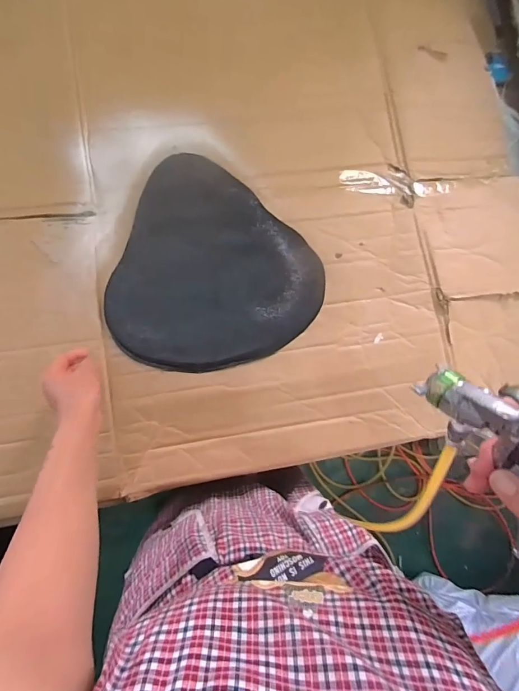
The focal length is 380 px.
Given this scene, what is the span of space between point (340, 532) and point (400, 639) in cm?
20.8

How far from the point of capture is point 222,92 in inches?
28.19

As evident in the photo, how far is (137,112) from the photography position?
0.694 m

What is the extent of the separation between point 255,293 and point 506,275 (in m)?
0.439

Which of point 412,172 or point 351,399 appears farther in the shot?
point 412,172

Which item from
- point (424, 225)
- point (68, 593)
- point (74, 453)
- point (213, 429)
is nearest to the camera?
point (68, 593)

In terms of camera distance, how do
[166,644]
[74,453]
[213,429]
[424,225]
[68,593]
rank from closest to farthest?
[166,644] → [68,593] → [74,453] → [213,429] → [424,225]

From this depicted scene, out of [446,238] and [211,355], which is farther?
[446,238]

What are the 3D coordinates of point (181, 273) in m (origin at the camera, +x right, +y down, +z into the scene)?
(-0.121, -0.111, 0.594)

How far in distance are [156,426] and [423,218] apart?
1.883 feet

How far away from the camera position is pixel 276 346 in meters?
0.626

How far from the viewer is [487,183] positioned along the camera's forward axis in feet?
2.280

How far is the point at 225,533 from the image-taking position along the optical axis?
458 millimetres

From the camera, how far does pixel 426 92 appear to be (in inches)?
27.41

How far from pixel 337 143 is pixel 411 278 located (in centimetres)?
29.7

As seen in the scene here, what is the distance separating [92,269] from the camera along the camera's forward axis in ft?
2.040

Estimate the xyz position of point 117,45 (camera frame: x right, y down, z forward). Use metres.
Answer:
(-0.247, -0.525, 0.671)

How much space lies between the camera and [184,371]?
1.987 feet

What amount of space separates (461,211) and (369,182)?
0.172m

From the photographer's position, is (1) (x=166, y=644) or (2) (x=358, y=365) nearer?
(1) (x=166, y=644)

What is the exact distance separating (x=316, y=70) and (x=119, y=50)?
0.354m

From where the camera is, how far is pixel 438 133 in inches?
27.75

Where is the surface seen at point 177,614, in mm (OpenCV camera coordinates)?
(-58, 191, 272)
